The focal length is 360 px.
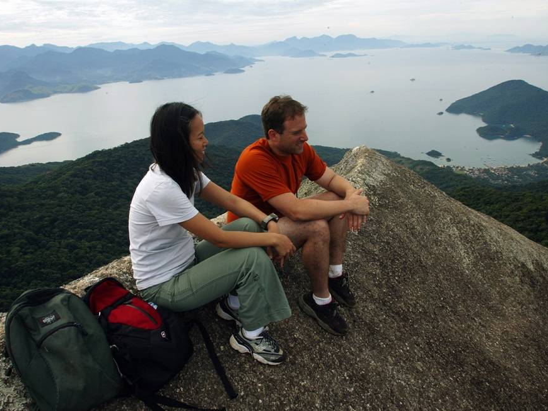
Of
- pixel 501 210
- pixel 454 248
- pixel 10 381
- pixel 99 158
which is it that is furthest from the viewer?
pixel 99 158

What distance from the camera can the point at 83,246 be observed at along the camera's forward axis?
43.5m

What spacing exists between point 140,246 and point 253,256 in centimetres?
120

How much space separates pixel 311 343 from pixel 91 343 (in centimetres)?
259

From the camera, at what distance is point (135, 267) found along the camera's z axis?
3739mm

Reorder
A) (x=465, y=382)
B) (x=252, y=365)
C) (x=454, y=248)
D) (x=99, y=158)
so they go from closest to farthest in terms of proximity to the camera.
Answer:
(x=252, y=365) → (x=465, y=382) → (x=454, y=248) → (x=99, y=158)

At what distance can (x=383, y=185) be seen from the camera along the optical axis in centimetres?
885

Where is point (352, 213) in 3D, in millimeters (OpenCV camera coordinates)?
(1051, 105, 4773)

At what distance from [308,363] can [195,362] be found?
134 cm

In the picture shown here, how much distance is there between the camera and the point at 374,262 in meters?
6.50

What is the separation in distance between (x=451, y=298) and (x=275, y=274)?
4.54 metres

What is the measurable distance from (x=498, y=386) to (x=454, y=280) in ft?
7.37

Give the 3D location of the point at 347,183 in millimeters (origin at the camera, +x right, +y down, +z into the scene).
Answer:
(1133, -346, 5497)

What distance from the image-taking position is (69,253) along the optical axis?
41.6 meters

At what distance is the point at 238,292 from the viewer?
11.8 ft

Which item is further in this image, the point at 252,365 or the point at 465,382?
the point at 465,382

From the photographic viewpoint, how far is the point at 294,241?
4380mm

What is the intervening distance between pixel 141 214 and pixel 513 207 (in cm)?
4254

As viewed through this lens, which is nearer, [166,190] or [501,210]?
[166,190]

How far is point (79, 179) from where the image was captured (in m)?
63.5

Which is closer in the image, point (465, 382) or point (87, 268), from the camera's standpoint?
point (465, 382)

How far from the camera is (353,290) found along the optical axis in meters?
5.68

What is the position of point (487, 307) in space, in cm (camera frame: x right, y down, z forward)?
(404, 193, 682)
